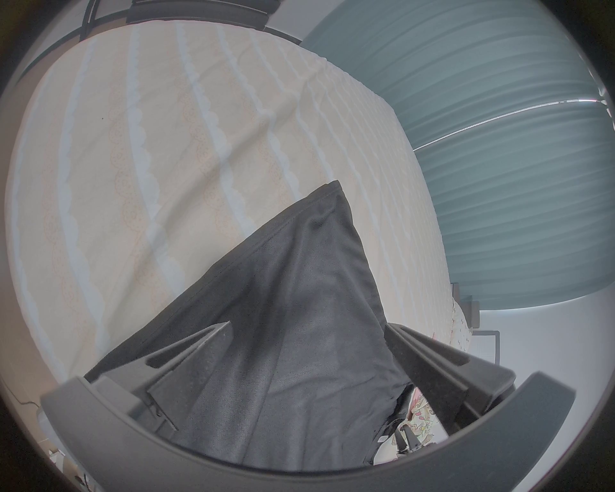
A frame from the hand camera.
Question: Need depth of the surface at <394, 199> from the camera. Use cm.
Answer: Maybe 40.1 cm.

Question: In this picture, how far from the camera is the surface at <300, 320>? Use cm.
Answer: Somewhere near 16.7 cm.

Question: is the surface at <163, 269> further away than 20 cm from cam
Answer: nope

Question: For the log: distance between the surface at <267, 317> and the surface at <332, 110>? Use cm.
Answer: Around 40.2 cm, point to point.

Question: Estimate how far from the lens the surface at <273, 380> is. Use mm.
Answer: Maybe 135 mm.

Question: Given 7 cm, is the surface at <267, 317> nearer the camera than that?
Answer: nope

